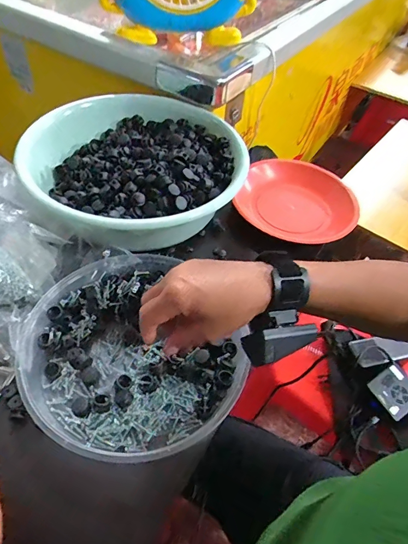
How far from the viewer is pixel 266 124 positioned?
1.134m

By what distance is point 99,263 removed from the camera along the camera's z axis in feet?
1.564

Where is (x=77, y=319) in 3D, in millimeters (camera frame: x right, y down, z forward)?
(-142, 54, 435)

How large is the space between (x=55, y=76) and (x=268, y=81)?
0.449 meters

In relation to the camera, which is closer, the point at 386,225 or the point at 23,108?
the point at 23,108

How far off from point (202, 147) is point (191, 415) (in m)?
0.367

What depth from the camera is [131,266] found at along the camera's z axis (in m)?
0.507

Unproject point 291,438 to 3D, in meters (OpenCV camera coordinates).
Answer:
(0.264, 0.503, 1.169)

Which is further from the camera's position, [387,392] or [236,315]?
[387,392]

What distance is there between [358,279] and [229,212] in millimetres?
244

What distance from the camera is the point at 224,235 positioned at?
0.557 meters

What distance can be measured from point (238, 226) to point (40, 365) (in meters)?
0.312

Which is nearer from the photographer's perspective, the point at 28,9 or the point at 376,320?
the point at 376,320

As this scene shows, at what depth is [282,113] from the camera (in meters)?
1.079

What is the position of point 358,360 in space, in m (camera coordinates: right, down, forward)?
(0.289, 0.165, 0.722)

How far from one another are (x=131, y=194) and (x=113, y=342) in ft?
0.592

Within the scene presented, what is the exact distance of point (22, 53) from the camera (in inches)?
31.78

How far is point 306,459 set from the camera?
577mm

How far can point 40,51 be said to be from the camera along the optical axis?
2.557ft

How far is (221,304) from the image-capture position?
0.322m

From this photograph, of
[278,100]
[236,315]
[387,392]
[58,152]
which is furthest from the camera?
[278,100]

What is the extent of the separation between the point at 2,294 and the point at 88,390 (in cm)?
13.9

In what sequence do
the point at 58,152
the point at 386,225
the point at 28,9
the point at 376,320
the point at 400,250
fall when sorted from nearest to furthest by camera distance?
the point at 376,320, the point at 58,152, the point at 28,9, the point at 400,250, the point at 386,225
